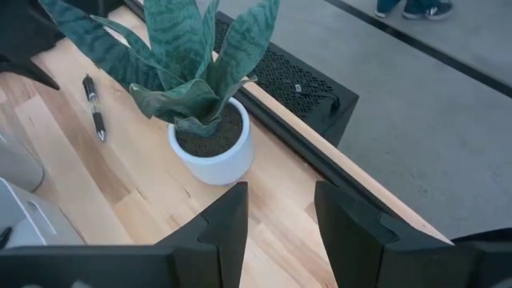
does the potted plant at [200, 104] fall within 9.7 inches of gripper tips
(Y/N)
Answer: Y
